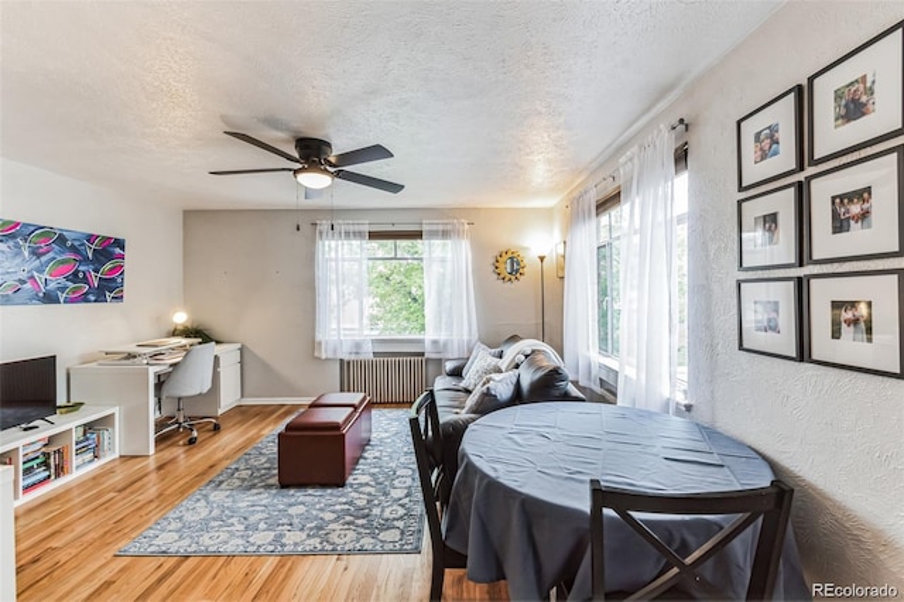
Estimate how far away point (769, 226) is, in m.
1.65
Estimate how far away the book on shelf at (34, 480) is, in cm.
286.9
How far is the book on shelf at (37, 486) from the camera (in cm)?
285.8
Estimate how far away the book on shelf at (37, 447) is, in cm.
291.1
